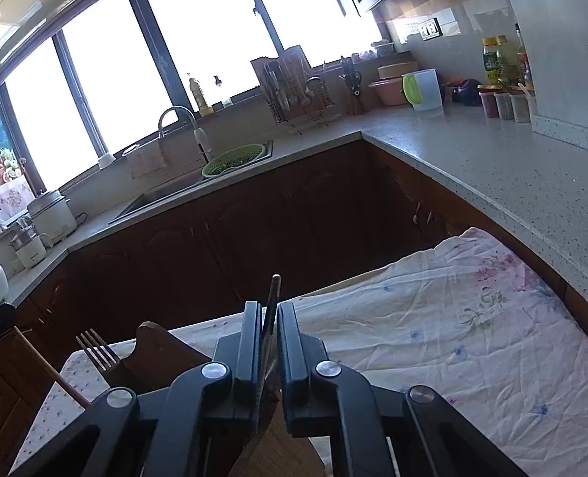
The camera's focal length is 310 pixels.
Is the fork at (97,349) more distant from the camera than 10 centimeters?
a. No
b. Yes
b
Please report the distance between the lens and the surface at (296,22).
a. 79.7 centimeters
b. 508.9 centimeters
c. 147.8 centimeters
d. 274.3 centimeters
c
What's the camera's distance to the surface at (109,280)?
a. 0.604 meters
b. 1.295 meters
b
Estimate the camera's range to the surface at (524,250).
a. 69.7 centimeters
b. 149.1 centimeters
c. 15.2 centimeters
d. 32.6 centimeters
d
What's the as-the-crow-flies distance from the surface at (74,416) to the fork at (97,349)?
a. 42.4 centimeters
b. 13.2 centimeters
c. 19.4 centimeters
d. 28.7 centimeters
d
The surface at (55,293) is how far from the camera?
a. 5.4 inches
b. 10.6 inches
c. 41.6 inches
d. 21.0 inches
c
